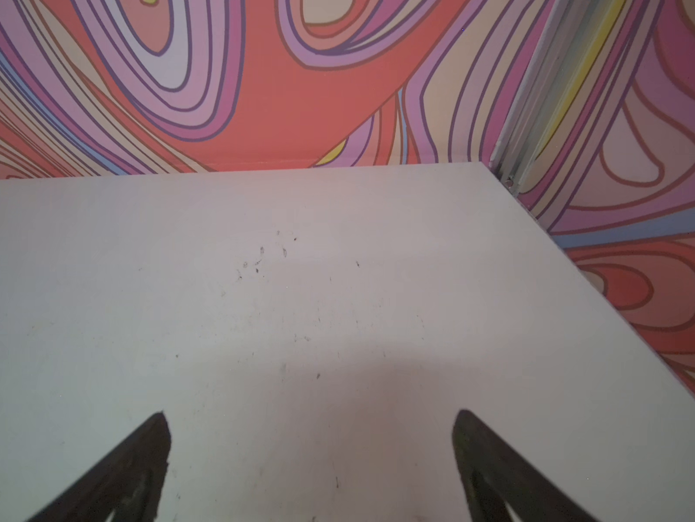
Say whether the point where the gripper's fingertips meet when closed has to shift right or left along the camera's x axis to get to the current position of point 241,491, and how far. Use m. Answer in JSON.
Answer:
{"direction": "left", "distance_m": 0.048}

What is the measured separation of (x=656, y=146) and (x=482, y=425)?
320mm

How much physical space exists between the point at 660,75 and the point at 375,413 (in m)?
0.345

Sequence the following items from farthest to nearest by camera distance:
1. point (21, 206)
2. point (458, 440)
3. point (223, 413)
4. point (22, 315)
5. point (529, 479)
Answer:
point (21, 206) > point (22, 315) > point (223, 413) > point (458, 440) > point (529, 479)

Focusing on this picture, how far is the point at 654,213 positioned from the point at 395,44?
0.293 m

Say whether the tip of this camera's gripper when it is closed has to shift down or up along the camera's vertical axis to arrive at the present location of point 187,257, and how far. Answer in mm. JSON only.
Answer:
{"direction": "up", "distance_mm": 54}

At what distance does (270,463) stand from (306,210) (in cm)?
23.9

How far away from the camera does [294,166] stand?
42.2 centimetres

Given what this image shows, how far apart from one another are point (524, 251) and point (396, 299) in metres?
0.144

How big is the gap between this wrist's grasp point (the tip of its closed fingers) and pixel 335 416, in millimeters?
102

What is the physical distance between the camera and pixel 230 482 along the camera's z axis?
0.158 meters

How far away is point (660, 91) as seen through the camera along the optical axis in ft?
0.901

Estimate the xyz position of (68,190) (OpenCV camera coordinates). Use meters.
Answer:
(-0.372, -0.088, 0.347)

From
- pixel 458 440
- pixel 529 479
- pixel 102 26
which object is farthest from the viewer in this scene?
pixel 102 26

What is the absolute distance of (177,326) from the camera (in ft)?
0.728

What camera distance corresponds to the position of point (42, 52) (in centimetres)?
29.8

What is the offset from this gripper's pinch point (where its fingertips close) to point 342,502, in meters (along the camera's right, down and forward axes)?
(0.007, 0.070, 0.063)

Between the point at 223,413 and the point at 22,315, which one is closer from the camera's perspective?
the point at 223,413

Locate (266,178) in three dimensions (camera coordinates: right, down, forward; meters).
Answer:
(-0.113, -0.106, 0.388)

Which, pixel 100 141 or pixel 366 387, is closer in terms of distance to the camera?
pixel 366 387

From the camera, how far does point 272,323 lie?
0.754 ft

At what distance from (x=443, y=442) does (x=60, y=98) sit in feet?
1.748

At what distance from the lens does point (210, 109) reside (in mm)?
363

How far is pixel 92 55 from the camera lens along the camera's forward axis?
308mm

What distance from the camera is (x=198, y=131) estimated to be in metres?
0.376

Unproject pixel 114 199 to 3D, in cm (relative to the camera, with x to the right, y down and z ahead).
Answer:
(-29.7, -7.3, 33.8)

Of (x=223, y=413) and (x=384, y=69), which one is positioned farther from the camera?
(x=384, y=69)
